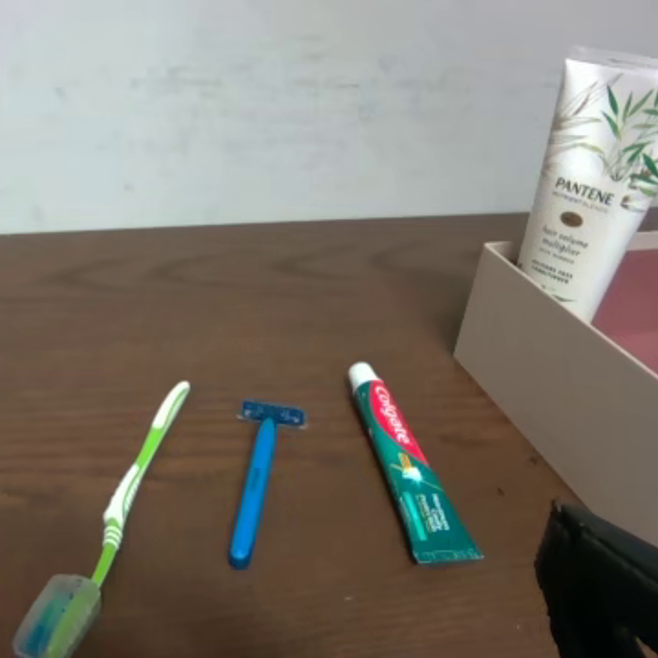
Question: To measure how far the white tube is from the gripper, holding the tape's zero end at the gripper, which way would the tape run as seen from the camera, right or left?
Answer: right

Question: If this photo were printed as a transparency, would the white tube appear on the left or right when viewed face-up?
Answer: right

